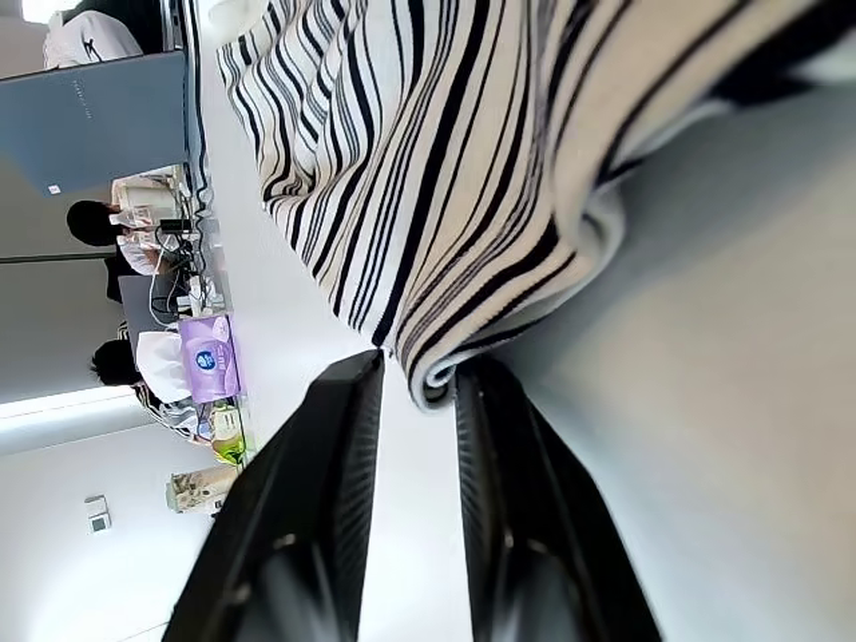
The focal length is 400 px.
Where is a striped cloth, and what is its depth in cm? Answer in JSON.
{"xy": [447, 143], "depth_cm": 9.0}
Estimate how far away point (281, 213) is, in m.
0.193
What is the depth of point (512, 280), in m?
0.072
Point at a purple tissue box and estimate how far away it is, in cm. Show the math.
Pixel: (206, 337)
Edges: (202, 317), (216, 399)
Apparent span = sqrt((216 - 202)^2 + (399 - 317)^2) = 83 px
Physical span: about 13.7 cm
Distance from the camera = focal length * physical span / apparent span = 400 * 13.7 / 83 = 66.0 cm
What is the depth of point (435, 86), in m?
0.093
